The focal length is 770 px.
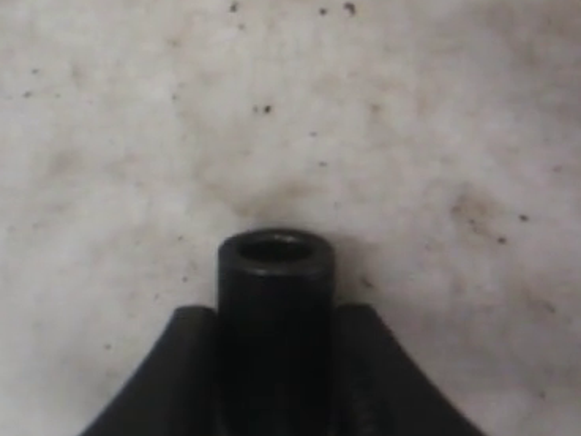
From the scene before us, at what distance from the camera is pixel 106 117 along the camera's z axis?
0.399 ft

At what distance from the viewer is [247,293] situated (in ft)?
0.357

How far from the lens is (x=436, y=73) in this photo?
113mm

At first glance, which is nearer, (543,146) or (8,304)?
(543,146)

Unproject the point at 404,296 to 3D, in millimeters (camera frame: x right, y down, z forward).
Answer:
(18, 12, 126)

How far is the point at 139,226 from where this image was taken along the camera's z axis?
0.419 feet

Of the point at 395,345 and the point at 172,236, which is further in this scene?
the point at 172,236

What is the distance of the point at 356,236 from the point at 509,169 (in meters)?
0.025

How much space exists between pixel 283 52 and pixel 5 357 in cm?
7.4

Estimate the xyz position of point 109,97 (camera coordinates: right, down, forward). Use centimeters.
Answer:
(-2.9, -1.9, 12.0)

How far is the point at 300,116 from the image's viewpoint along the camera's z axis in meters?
0.118

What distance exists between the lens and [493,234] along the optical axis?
0.121 meters

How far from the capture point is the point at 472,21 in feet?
0.361

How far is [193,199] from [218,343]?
0.024 m

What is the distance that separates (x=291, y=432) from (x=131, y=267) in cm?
3.8

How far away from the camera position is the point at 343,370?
0.348ft

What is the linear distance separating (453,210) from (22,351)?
7.8 cm

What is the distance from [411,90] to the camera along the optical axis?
11.5 centimetres

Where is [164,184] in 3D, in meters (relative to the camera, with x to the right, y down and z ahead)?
(-0.020, -0.005, 0.124)
